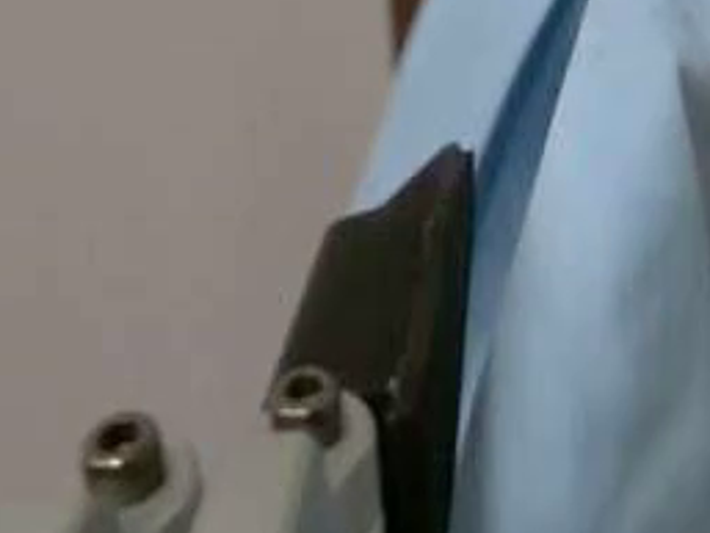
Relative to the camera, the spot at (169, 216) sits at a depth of 47.1 cm.
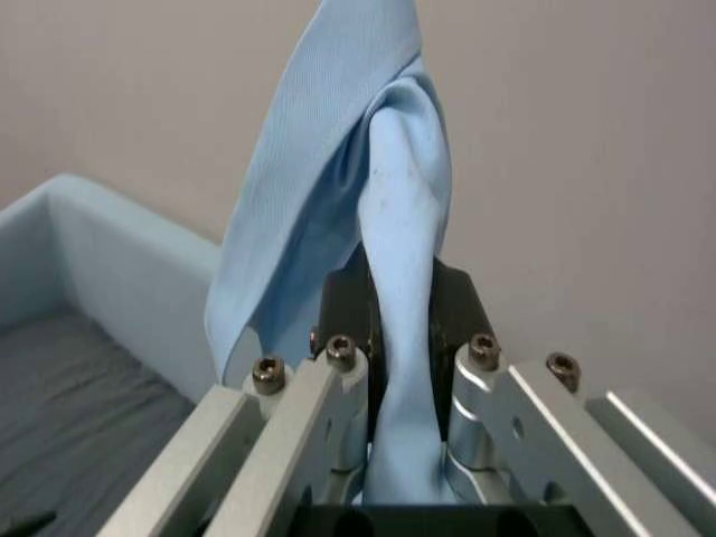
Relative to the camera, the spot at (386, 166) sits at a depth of 12.5 cm.
